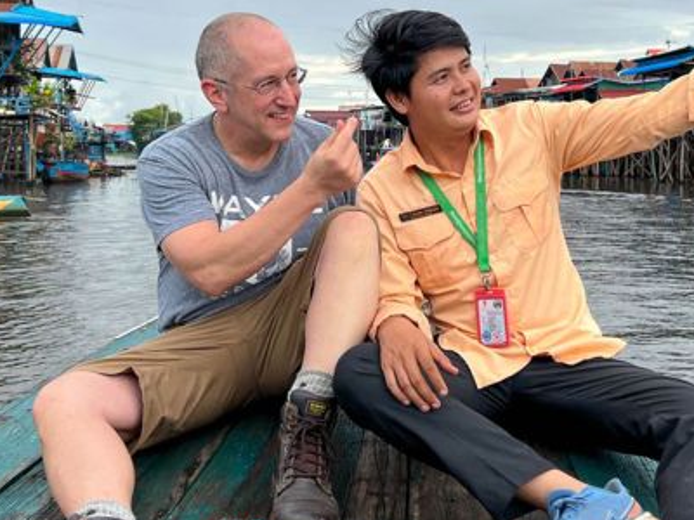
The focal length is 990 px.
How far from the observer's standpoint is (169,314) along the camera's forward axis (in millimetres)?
3109

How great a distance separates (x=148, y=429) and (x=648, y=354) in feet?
18.2

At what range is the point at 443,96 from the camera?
2.68 m

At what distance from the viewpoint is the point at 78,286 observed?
11513mm

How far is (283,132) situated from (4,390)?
4595 millimetres

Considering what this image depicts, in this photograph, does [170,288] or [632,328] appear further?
[632,328]

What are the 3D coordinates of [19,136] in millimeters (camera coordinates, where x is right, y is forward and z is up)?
(-12132, 38045, 4689)

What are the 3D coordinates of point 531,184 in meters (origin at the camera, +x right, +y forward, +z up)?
(0.52, 2.76, 0.21)

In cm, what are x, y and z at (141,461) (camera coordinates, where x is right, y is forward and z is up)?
(-55, 283, -54)

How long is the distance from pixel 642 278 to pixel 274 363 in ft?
30.7

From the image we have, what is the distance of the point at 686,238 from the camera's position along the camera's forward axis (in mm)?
16121

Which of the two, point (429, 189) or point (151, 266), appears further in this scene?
point (151, 266)

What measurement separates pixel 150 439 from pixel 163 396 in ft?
0.39

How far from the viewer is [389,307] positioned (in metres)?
2.64

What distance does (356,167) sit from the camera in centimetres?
250

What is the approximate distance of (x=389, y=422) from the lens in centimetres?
241

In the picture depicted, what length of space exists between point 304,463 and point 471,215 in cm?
84

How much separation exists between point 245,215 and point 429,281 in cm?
59

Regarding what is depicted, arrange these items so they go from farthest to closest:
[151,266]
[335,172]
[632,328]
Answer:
[151,266]
[632,328]
[335,172]

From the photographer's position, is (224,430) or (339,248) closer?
(339,248)

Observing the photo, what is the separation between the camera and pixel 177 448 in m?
2.94

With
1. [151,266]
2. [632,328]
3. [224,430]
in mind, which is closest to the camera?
[224,430]

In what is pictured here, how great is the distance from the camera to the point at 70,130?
50.8m
